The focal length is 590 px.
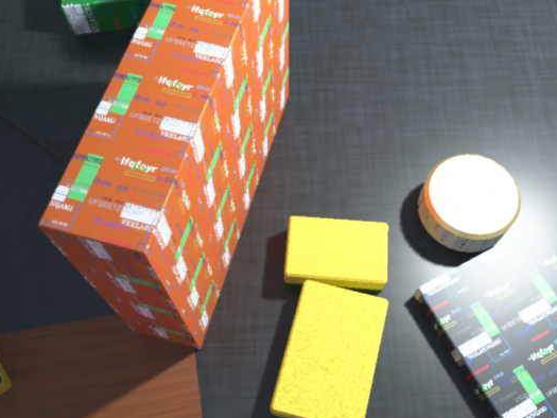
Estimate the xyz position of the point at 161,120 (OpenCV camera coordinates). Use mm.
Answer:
(-65, -49, 338)

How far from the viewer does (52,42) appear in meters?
0.63

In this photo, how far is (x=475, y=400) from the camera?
46.2 cm

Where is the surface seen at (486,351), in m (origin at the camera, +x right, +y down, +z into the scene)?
(0.167, 0.115, 0.463)

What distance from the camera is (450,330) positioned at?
18.55 inches

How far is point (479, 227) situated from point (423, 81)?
0.19 meters

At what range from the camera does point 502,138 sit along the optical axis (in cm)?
57.4

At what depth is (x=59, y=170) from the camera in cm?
56.4

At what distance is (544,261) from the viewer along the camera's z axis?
49.7 centimetres

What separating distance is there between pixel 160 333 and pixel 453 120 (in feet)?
1.13

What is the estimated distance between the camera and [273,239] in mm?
529

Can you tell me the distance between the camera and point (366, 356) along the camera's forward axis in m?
0.46

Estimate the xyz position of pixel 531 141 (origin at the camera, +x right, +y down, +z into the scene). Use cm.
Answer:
(24.8, -6.6, 57.2)

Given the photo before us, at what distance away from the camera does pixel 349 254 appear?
49.3 cm
